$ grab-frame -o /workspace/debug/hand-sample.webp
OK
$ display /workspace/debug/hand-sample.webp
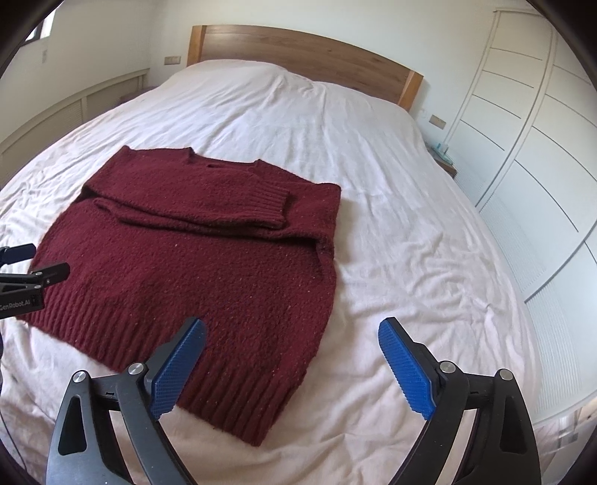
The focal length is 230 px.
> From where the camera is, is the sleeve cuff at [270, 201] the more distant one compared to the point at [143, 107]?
no
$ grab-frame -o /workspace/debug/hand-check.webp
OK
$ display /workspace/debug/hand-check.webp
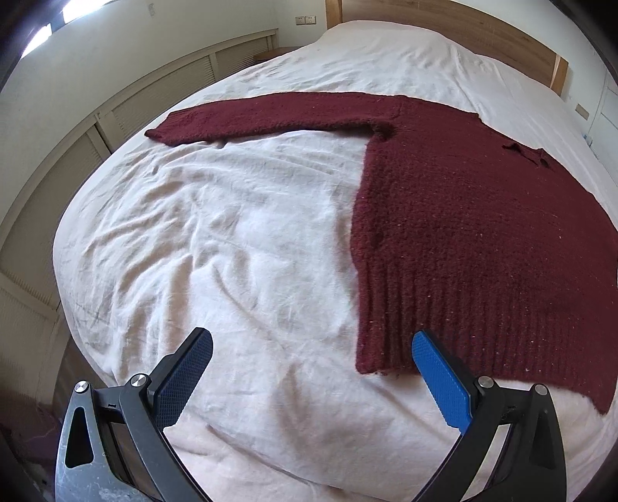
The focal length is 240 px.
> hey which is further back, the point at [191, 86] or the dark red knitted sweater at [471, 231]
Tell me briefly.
The point at [191, 86], by depth.
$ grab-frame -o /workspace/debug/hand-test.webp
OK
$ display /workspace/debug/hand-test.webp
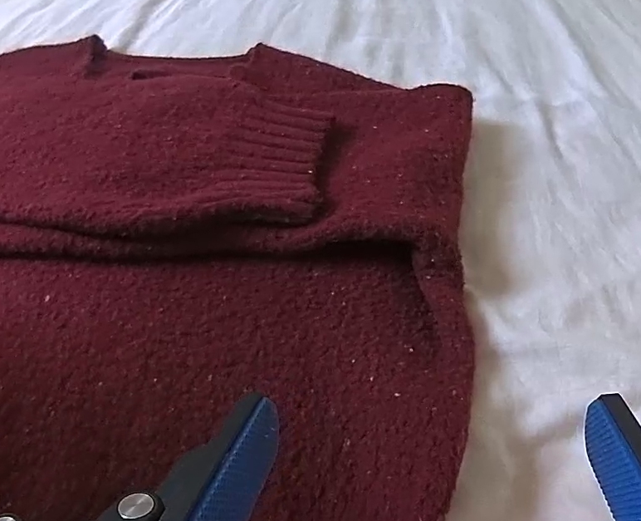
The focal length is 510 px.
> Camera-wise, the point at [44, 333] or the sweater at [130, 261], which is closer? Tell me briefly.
The nearer one is the point at [44, 333].
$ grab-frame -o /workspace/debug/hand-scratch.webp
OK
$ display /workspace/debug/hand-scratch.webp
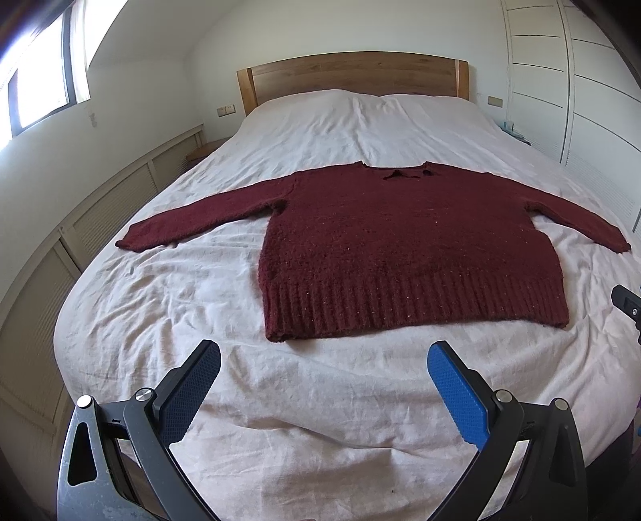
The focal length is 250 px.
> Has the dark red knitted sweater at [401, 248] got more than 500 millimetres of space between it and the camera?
no
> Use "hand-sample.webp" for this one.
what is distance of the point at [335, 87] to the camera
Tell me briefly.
Maybe 1153 millimetres.
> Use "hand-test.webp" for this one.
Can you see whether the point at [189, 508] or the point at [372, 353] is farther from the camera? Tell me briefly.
It's the point at [372, 353].
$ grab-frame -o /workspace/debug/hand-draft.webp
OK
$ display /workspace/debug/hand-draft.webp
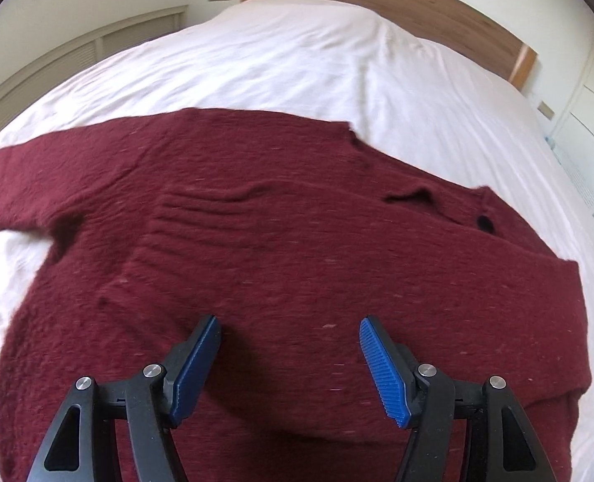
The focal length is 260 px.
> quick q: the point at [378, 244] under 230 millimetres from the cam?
yes
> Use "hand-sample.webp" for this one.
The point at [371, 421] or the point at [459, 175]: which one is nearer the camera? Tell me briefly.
The point at [371, 421] is closer to the camera.
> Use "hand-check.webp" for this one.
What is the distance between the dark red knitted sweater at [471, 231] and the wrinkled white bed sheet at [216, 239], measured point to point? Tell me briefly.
227 millimetres or so.
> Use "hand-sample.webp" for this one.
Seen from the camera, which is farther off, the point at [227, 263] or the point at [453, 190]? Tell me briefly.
The point at [453, 190] is more distant.
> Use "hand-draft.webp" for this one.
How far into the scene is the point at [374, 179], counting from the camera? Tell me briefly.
Its depth is about 180 millimetres.
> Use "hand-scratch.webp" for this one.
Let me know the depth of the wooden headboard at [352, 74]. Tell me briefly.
1293 millimetres from the camera.
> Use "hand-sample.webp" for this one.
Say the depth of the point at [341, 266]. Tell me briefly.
Approximately 344 millimetres.
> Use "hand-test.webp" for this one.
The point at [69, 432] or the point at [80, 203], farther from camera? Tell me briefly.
The point at [80, 203] is farther.
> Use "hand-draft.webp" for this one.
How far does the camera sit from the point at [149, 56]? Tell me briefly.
That's 363 millimetres.
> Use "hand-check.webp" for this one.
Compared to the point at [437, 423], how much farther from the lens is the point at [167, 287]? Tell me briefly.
Around 62 millimetres, I think.
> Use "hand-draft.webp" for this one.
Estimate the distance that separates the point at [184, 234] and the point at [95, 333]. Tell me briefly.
Just about 77 millimetres.
